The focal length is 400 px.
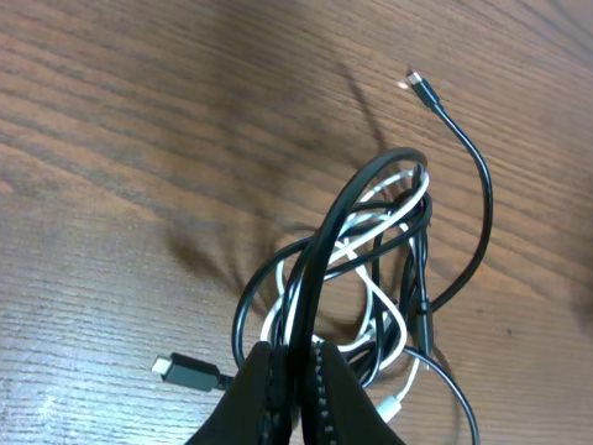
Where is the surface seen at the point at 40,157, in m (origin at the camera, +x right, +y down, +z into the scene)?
(-0.128, -0.032, 0.198)

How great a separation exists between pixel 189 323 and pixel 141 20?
0.166 metres

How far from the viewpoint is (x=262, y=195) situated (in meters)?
0.233

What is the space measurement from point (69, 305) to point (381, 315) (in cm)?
17.1

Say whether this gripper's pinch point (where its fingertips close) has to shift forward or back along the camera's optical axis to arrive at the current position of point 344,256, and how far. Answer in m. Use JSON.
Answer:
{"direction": "forward", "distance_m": 0.147}

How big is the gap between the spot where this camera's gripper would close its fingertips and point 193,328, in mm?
137

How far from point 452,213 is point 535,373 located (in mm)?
139

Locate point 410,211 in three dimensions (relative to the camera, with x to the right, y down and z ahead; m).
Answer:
(0.070, -0.006, 0.247)

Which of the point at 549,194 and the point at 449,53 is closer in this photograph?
the point at 449,53

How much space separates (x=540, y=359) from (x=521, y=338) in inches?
0.97

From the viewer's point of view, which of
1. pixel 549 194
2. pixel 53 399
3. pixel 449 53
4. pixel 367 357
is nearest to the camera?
pixel 53 399

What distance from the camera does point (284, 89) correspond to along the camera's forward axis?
23.9 centimetres

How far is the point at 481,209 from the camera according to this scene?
282mm

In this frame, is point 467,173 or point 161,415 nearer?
point 161,415

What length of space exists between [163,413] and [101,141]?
14.7 centimetres

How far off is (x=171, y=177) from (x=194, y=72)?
6.0 cm

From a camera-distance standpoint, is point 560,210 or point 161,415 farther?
point 560,210

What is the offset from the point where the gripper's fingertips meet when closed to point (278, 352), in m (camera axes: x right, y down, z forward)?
(-0.003, -0.005, -0.006)

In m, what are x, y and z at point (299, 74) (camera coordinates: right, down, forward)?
(0.002, -0.089, 0.242)

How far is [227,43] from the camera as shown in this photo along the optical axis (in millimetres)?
229

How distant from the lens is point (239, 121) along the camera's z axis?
9.06 inches

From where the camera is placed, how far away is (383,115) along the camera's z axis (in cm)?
26.0

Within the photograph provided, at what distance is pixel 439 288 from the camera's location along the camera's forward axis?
0.883 feet

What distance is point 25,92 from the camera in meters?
0.197

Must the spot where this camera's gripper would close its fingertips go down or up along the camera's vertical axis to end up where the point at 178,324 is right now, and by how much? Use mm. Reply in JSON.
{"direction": "down", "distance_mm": 21}

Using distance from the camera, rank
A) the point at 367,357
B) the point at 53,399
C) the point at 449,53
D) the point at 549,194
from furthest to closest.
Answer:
1. the point at 549,194
2. the point at 449,53
3. the point at 367,357
4. the point at 53,399

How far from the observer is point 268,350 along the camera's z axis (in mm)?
87
